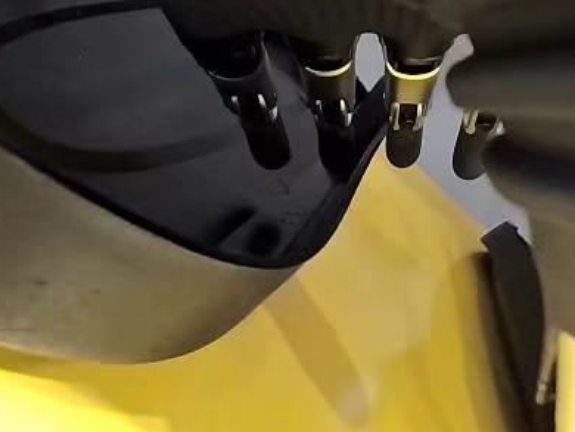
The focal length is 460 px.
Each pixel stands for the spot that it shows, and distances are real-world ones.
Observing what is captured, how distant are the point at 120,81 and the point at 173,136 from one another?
0.027 meters

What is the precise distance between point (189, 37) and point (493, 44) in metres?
0.059

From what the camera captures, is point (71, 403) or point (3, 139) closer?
point (3, 139)

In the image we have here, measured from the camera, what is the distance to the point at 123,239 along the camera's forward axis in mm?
79

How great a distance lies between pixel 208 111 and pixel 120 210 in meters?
0.109

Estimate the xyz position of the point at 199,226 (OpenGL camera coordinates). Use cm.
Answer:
(-2.4, -0.3, -13.5)

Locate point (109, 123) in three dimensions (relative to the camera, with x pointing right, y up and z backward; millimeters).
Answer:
(-53, 27, -154)

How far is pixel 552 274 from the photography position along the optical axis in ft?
0.196

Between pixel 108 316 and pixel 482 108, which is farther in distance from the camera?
pixel 108 316

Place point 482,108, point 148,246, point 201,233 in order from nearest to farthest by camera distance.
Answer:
point 482,108 < point 148,246 < point 201,233

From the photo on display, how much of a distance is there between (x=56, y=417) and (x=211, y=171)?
8.4 centimetres

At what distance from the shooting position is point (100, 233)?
78 millimetres

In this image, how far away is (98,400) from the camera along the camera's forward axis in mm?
105

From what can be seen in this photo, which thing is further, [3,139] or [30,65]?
[30,65]

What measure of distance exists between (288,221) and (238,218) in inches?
0.62

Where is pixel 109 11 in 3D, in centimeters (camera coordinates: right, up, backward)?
(-6.5, 7.5, -19.8)

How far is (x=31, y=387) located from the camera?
9.9 centimetres

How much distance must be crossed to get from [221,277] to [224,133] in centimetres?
9.2

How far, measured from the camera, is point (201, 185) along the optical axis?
0.488 feet

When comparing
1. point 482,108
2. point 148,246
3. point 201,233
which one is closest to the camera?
point 482,108

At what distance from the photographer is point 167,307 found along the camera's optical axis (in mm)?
92

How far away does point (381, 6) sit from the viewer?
0.241 feet

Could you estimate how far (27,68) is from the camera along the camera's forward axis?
6.12 inches
